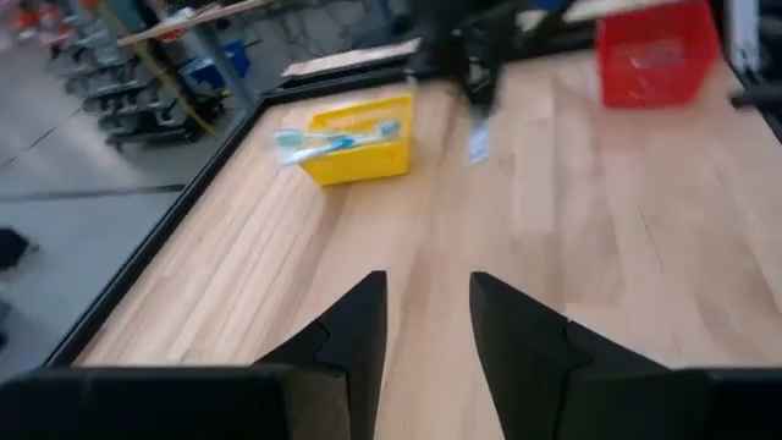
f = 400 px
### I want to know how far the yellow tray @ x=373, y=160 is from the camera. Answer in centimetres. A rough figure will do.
~49cm

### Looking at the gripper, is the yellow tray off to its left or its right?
left

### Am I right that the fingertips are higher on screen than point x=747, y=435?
yes

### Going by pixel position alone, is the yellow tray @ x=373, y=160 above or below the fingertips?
above

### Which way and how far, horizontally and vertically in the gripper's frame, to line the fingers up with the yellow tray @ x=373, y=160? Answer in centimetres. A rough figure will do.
4cm left, then 4cm down

